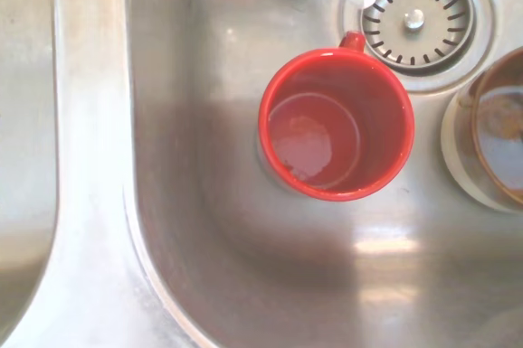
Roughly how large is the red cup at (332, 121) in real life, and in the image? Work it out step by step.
Physical span ~ 9.0 cm
Edges: (287, 64), (383, 185)
Apparent span = sqrt((383 - 287)**2 + (185 - 64)**2) = 154 px
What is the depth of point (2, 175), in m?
0.399
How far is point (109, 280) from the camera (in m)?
0.196
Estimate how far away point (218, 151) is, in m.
0.401
